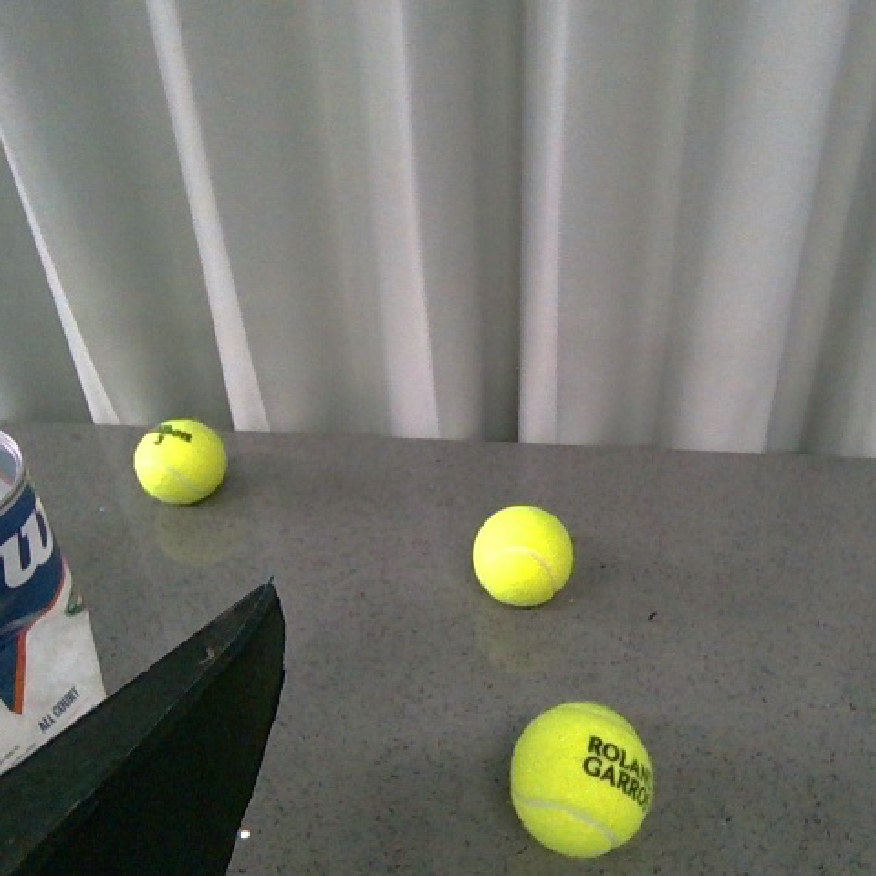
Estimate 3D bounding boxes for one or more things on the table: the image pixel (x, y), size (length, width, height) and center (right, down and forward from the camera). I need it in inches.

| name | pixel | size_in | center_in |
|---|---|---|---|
| yellow tennis ball | [583, 776] | [2.5, 2.0, 2.6] | [2.6, 6.6, 13.0] |

